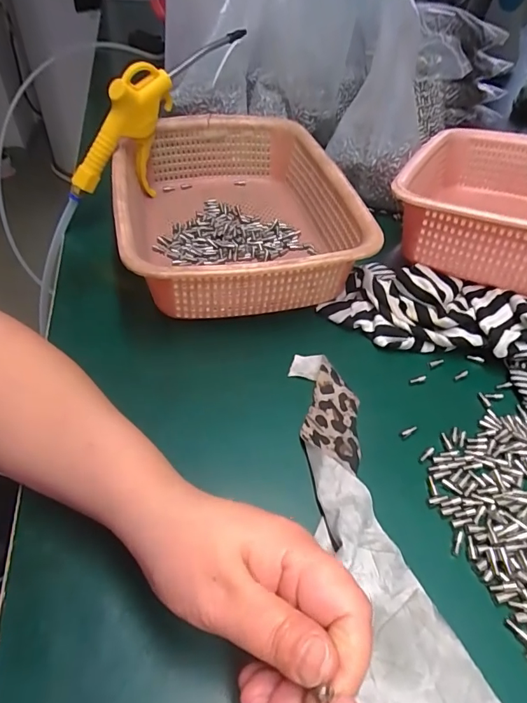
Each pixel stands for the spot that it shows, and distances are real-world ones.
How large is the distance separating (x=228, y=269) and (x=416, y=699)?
27.4cm

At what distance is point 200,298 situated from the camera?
368mm

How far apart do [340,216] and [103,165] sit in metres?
0.252

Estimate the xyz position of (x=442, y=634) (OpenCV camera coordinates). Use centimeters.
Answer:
(9.4, 14.9, 23.6)

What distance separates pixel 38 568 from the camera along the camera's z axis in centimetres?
25.3

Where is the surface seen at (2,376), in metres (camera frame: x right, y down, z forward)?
(-0.154, 0.015, 0.266)

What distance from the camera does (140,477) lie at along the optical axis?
0.732 ft

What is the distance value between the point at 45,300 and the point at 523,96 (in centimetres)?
90.7

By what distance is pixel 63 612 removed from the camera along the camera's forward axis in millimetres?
236

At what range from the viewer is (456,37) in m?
0.669

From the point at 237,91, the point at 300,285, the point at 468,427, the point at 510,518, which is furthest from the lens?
the point at 237,91

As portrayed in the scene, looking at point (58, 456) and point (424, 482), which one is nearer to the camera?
point (58, 456)

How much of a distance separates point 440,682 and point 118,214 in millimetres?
386

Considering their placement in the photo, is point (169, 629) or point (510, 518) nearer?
point (169, 629)

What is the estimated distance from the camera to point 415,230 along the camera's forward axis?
15.94 inches

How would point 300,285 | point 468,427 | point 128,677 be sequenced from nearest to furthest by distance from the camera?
point 128,677 → point 468,427 → point 300,285

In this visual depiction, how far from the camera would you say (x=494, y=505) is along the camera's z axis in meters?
0.286

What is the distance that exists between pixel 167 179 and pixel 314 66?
38.3 centimetres

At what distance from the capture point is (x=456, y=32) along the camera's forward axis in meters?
0.678

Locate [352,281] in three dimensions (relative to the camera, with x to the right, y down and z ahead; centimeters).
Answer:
(8.3, -6.5, 41.8)

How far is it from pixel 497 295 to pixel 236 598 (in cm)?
33.2

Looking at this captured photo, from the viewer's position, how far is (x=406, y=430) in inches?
12.82

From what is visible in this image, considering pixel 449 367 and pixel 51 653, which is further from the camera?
pixel 449 367
